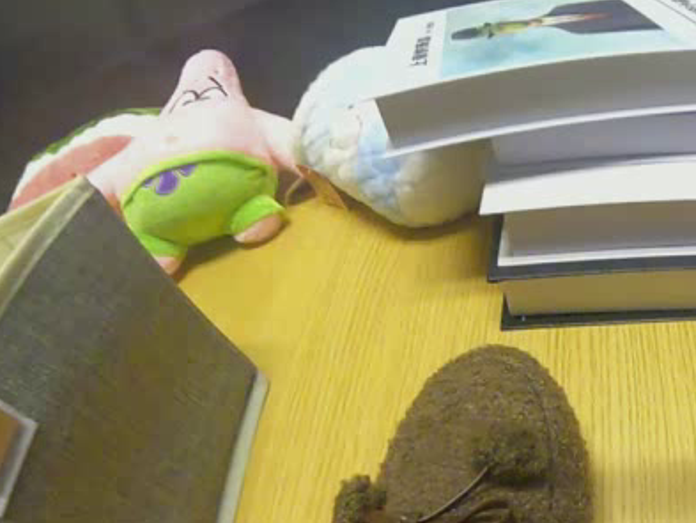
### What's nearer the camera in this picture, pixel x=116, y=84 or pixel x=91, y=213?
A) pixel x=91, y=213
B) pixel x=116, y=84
A

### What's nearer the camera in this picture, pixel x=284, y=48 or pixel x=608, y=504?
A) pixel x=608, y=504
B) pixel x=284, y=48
A

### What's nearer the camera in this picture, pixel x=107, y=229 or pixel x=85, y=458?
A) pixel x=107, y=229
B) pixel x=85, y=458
B

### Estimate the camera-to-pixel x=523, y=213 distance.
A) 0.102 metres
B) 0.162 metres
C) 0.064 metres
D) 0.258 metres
D

